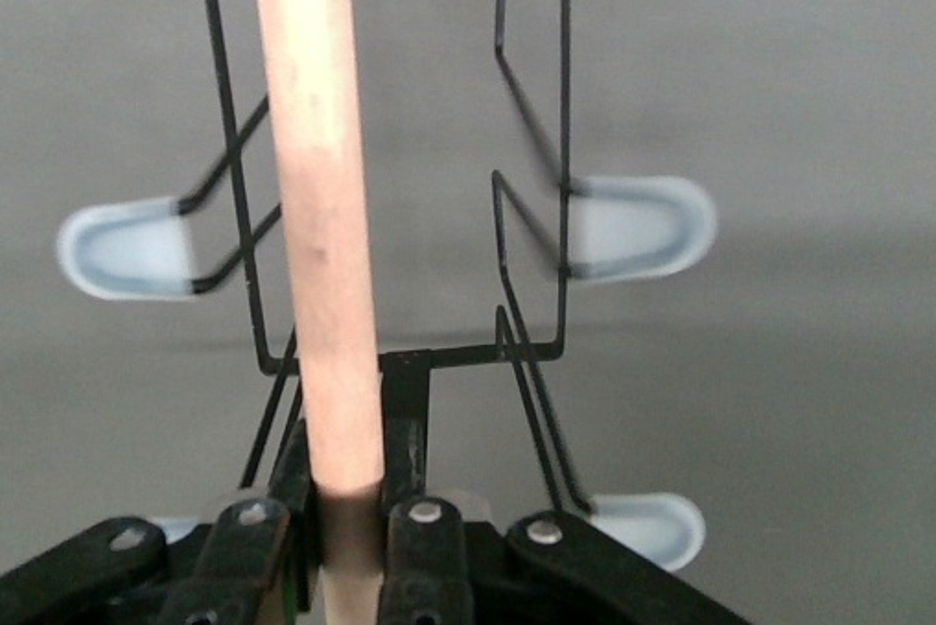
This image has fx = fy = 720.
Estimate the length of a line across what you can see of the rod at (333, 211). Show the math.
Real size ≈ 1.4 cm
Edge pixels: (282, 217), (366, 208)
Size in the image = √((366 - 282)² + (217 - 208)²) = 84 px
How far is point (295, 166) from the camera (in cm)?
11.0
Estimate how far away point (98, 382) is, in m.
0.445
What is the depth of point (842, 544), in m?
0.494
